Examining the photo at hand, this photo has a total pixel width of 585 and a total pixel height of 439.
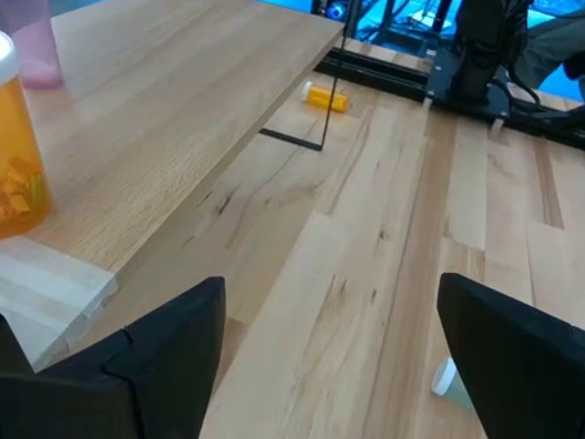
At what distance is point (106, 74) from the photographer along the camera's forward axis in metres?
0.27

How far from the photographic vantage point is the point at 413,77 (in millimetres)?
670

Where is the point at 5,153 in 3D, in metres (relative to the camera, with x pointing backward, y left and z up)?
(-0.142, 0.099, 0.023)

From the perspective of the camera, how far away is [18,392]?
0.124 ft

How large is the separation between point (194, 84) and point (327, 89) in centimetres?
39.2

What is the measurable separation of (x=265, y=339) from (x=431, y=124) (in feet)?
1.40

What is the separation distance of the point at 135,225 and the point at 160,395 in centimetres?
11.9

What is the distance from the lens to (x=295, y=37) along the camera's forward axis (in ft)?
1.19

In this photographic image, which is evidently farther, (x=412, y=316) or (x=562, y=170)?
(x=562, y=170)

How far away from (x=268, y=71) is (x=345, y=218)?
0.17 m

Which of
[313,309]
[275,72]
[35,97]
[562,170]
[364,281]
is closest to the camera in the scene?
[35,97]

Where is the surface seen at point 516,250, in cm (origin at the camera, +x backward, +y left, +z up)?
(-42.3, -22.8, -3.2)

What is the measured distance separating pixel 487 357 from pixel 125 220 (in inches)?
5.74

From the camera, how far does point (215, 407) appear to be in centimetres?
26.8

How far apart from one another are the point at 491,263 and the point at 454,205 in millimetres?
84

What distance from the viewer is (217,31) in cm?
34.6

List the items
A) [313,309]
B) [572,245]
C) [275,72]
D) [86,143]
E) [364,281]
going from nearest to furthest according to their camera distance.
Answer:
[86,143]
[275,72]
[313,309]
[364,281]
[572,245]

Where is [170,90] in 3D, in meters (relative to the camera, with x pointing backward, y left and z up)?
(-0.261, 0.077, 0.081)

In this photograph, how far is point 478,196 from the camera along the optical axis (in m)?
0.48

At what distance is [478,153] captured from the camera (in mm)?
555

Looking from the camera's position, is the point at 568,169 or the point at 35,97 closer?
the point at 35,97

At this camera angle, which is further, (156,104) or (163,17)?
(163,17)

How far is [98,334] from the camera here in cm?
29.3
